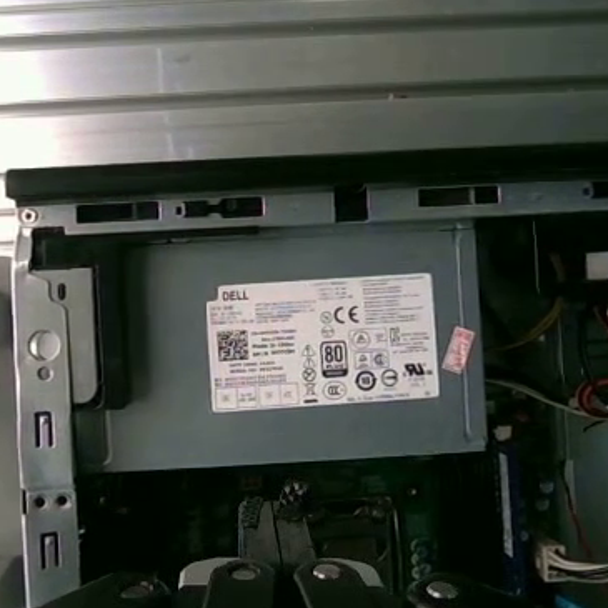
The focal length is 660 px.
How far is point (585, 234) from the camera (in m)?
0.229
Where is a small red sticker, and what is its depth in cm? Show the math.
Position in the image: (460, 345)
Edge pixels: (451, 372), (466, 328)
Size in pixels = sqrt((466 - 451)^2 + (372 - 328)^2) = 46 px
Actual size ≈ 1.6 cm
Depth = focal length * actual size / size in pixels = 660 * 1.6 / 46 = 23.0 cm
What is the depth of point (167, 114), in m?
0.381
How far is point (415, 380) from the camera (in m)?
0.224
